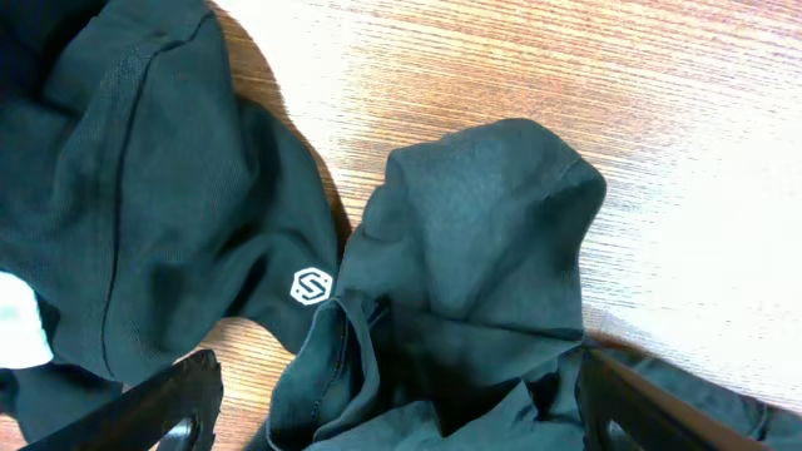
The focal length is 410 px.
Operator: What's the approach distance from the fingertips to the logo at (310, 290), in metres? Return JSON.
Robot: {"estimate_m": 0.079}
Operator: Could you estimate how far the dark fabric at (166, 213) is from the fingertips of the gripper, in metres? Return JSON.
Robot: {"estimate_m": 0.116}
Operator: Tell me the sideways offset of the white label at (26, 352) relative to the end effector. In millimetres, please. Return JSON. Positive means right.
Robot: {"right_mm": -146}
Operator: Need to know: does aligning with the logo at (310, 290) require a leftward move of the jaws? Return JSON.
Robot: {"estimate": true}
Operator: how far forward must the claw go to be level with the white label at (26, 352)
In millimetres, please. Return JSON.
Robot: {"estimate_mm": 49}
